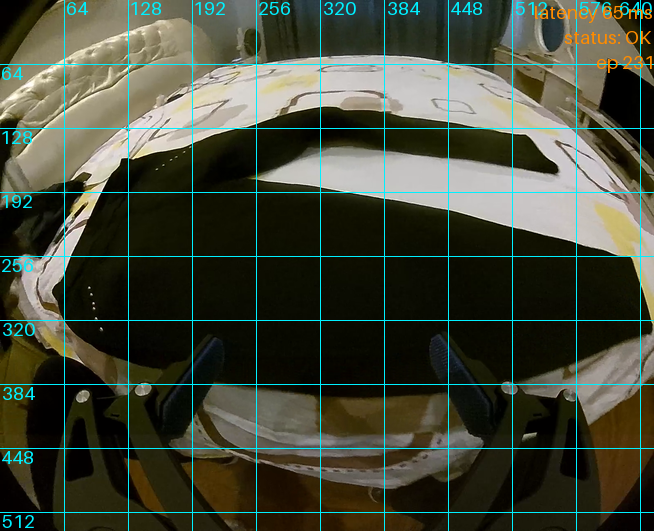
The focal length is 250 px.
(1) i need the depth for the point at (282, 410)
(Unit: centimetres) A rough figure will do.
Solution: 17 cm.
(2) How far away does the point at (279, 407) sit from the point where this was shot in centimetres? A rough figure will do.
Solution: 17 cm.
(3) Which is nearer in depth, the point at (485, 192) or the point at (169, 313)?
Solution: The point at (169, 313).
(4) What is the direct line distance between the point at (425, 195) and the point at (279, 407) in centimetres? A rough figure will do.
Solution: 26 cm.
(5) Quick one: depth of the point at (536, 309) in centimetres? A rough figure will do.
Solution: 17 cm.
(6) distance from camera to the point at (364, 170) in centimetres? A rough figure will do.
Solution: 30 cm.
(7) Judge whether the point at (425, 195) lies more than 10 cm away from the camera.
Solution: Yes.
